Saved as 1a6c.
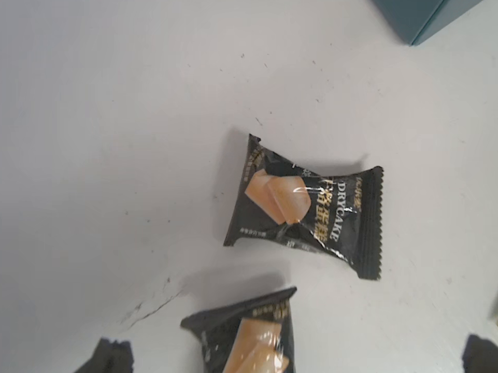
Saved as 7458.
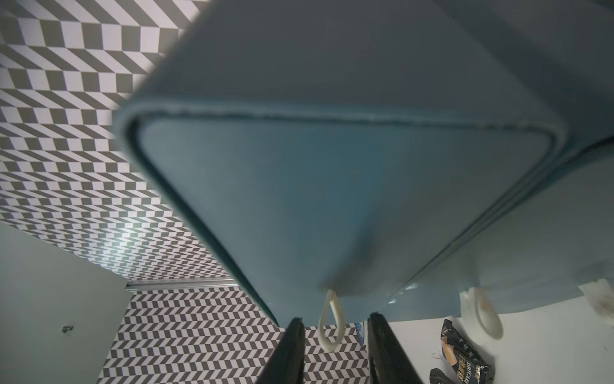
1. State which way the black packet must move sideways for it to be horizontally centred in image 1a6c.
Left.
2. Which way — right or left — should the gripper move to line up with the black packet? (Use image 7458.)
Right.
